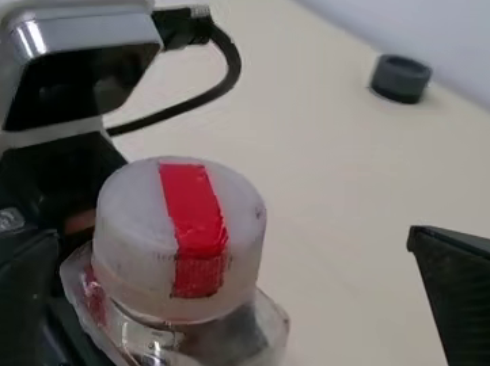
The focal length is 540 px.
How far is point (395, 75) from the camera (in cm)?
60.4
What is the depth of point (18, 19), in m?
0.132
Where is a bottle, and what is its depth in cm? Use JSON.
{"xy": [162, 290], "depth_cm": 11.0}
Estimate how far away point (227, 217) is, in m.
0.112
